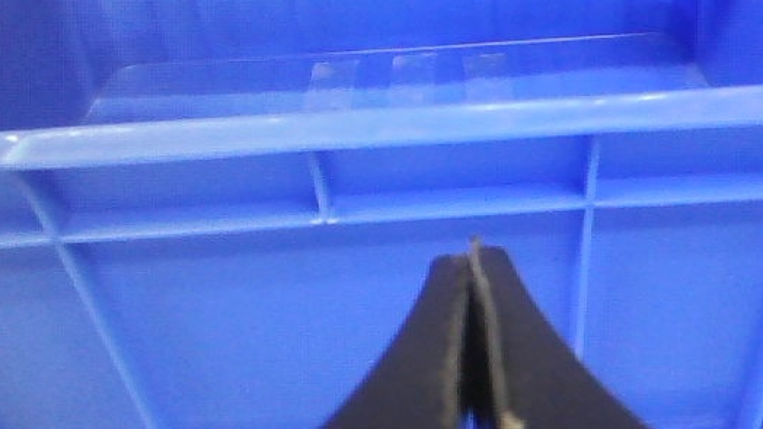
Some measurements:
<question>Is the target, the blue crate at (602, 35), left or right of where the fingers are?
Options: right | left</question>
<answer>right</answer>
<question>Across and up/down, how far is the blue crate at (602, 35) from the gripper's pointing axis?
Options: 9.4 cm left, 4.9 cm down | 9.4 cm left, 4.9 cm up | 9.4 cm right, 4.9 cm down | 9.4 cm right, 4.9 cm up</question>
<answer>9.4 cm right, 4.9 cm down</answer>
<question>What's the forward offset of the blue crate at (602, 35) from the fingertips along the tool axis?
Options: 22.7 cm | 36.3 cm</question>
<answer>36.3 cm</answer>
